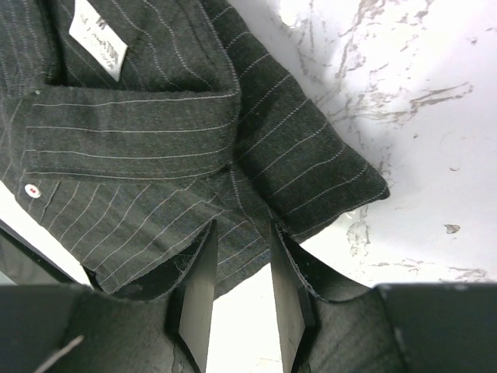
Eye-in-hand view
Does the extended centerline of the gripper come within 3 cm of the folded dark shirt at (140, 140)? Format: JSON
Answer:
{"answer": false}
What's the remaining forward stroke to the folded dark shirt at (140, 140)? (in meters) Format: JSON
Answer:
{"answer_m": 0.008}
